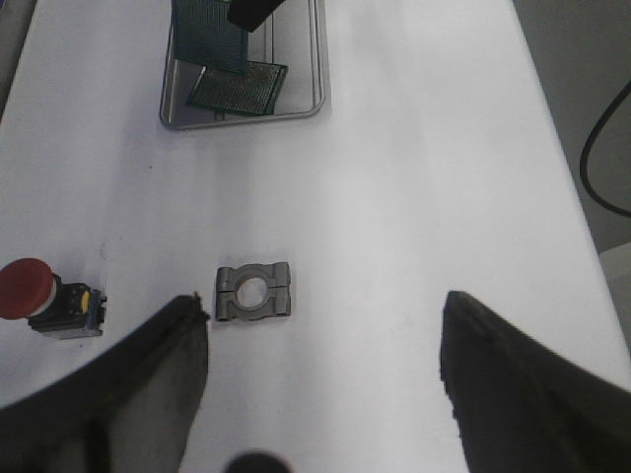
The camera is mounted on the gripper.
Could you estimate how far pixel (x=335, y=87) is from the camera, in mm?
The depth is 430mm.
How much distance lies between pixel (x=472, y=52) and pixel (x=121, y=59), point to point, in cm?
Estimated: 33.1cm.
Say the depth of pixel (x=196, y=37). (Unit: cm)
The depth is 44.1cm.
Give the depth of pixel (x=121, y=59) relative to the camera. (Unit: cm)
Pixel (x=121, y=59) sits about 47.5cm away.
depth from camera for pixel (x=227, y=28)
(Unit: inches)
16.8in from the camera.
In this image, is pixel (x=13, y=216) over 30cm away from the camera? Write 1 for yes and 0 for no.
1
